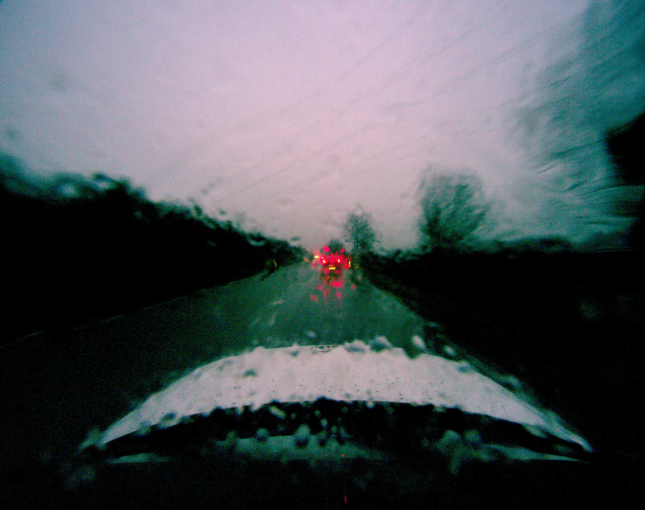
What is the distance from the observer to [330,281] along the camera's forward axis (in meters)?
18.7

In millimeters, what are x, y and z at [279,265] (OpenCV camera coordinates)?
(-5756, 1443, 29010)

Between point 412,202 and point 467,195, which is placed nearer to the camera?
point 467,195

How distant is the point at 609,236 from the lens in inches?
230

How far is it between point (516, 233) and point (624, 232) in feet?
11.4

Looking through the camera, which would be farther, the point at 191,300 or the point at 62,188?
the point at 62,188

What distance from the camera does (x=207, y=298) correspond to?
9195 millimetres

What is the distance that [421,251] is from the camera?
16977mm

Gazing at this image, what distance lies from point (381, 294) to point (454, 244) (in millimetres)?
7954

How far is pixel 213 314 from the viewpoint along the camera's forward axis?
6.42 meters

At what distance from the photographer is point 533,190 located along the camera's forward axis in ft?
26.0

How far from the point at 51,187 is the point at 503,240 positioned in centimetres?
2238

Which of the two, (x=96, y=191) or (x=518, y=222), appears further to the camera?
(x=96, y=191)

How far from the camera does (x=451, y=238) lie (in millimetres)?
13786

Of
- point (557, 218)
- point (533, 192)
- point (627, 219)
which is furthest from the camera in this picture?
point (557, 218)

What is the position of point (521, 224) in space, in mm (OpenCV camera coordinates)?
(7754, -1121, 9605)

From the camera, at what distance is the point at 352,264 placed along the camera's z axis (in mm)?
29074

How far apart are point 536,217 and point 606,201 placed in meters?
2.18

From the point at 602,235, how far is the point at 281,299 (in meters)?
8.72

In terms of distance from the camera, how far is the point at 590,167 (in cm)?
737

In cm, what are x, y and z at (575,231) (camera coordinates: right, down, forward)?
(818, -70, 793)

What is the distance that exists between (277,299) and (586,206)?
392 inches

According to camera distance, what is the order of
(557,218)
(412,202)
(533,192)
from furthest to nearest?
(412,202)
(557,218)
(533,192)
